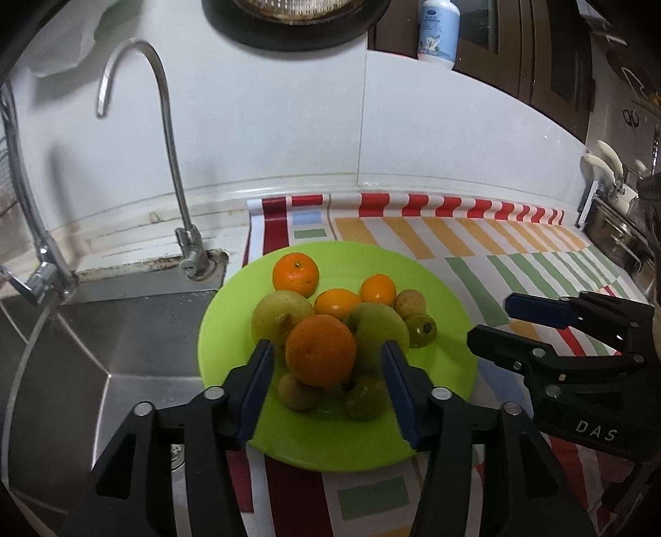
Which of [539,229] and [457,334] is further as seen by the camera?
[539,229]

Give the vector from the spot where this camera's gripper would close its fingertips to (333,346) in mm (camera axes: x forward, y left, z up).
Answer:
(-2, -3, 1)

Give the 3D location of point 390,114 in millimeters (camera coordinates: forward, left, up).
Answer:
(288, -87, 229)

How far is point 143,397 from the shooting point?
16.4 cm

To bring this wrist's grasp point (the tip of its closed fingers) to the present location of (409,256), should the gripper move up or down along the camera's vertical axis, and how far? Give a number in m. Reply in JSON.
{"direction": "up", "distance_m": 0.064}

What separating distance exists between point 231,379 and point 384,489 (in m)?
0.12

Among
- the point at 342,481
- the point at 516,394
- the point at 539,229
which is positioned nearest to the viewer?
the point at 342,481

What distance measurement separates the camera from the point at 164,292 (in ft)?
0.86

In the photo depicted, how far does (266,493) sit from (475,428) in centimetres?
12.5

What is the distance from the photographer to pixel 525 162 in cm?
35.4

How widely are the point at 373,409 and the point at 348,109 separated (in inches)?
13.14

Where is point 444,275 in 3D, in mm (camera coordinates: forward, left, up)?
(270, -134, 6)

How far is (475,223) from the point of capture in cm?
38.1

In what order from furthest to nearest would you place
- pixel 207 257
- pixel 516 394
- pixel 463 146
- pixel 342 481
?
pixel 463 146, pixel 207 257, pixel 516 394, pixel 342 481

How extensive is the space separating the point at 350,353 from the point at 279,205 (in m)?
0.25

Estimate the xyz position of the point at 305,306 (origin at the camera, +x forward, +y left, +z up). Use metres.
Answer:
(0.169, 0.015, -0.017)

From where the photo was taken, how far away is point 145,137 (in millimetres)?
237

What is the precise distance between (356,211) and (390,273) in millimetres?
148

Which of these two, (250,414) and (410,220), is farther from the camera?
(410,220)

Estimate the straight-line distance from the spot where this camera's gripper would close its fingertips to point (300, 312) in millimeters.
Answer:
39

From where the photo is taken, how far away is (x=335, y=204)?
0.34 meters

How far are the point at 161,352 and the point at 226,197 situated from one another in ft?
0.72

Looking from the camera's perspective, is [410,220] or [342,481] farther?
[410,220]

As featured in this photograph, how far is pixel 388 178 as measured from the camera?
35.5cm

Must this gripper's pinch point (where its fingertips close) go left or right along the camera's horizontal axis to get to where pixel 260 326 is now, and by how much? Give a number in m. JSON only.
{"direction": "left", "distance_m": 0.043}

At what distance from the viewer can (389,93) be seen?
0.874ft

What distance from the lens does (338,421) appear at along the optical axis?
141 millimetres
